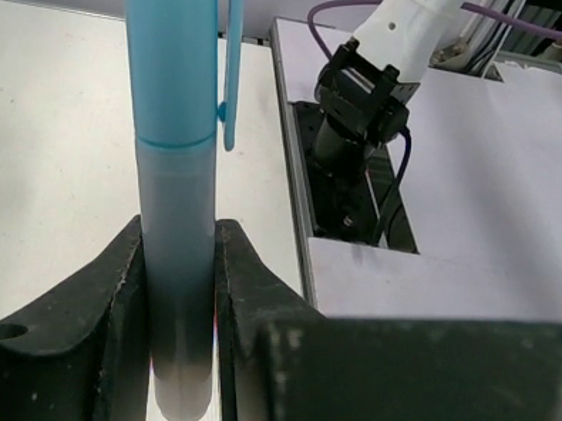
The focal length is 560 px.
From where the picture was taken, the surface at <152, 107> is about nine centimetres away.
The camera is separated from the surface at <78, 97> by fifty-nine centimetres.
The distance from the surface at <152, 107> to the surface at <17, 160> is forty-eight centimetres.
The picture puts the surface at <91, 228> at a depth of forty-eight centimetres.
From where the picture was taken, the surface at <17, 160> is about fifty-one centimetres away.
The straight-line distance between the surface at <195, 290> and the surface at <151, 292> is one centimetre.
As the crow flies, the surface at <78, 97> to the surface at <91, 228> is eighteen centimetres.
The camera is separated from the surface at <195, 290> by twelve centimetres.
